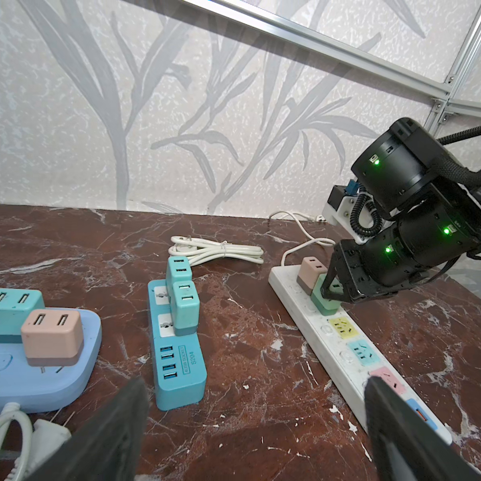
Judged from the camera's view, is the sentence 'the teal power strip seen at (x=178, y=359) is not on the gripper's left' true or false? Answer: false
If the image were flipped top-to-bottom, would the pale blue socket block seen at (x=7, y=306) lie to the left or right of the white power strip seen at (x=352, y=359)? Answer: left
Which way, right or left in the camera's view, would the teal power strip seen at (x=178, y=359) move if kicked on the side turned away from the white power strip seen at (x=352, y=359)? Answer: right
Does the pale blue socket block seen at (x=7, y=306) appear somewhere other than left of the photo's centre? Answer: no
